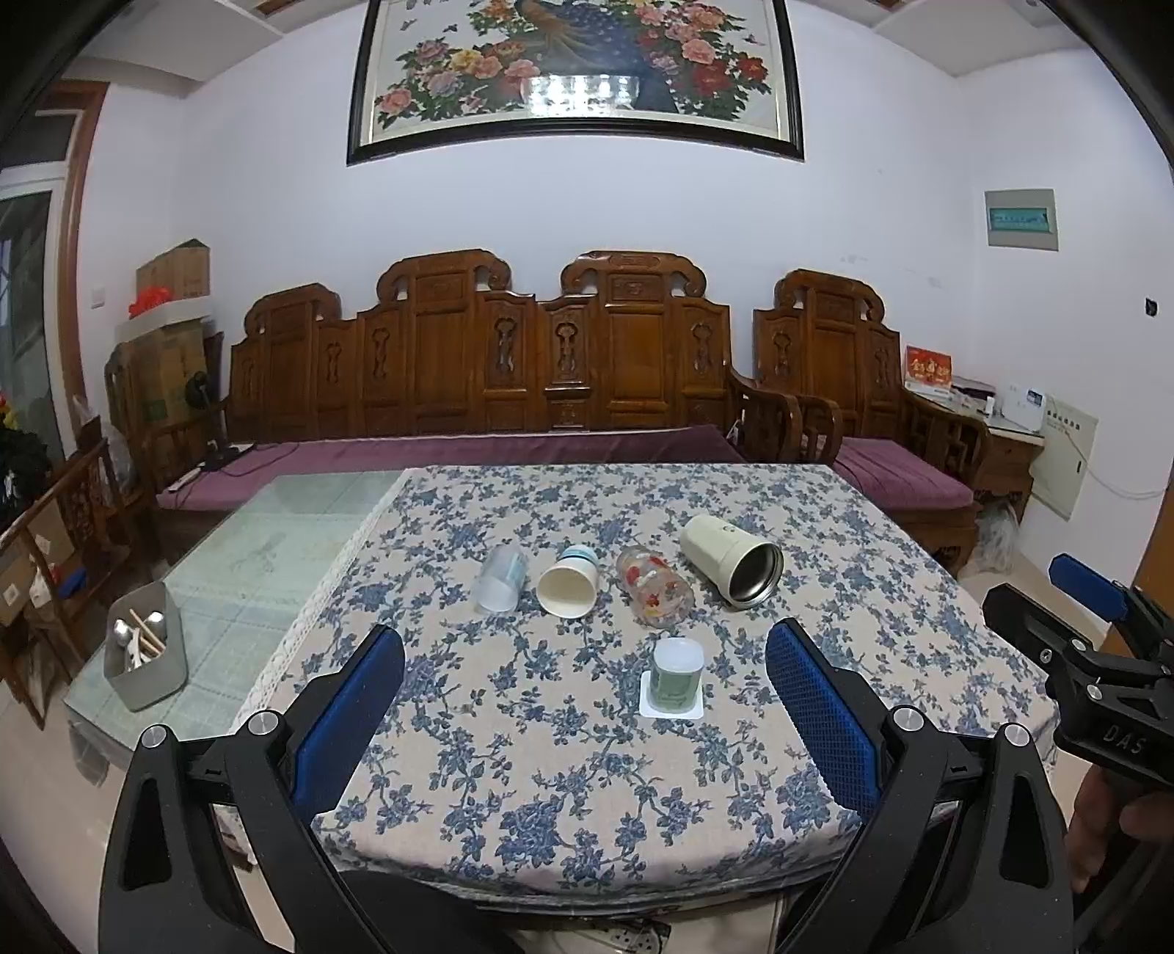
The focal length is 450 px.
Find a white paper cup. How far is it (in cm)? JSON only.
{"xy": [569, 588], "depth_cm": 52.1}
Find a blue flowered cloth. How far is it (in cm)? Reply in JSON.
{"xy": [515, 780], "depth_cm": 32.8}
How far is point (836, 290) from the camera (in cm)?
145.7
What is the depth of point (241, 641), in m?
0.443
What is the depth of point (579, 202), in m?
1.394
